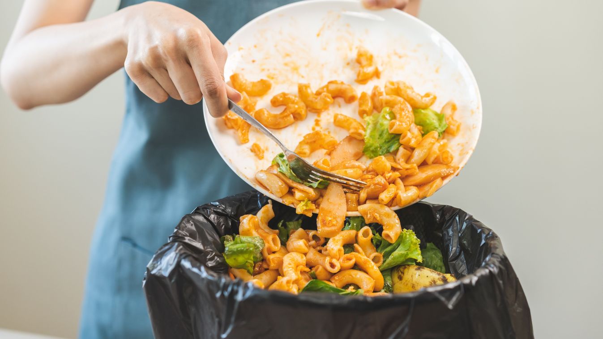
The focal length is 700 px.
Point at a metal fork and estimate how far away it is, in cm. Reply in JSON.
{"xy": [298, 160], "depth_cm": 65.2}
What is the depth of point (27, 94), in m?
0.743
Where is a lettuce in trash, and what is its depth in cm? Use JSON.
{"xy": [328, 288], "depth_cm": 57.1}
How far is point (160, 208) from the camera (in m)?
0.779
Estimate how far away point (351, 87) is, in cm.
73.4
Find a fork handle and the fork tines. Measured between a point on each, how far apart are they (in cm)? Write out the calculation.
Fork handle: pixel (255, 123), depth ≈ 64.4 cm
Fork tines: pixel (340, 180), depth ≈ 65.7 cm
Offset in the image plane ≈ 9.5 cm
Depth offset = 65.7 - 64.4 = 1.3 cm
Distance = sqrt(offset in the image plane^2 + depth offset^2) = sqrt(9.5^2 + 1.3^2) = 9.6 cm
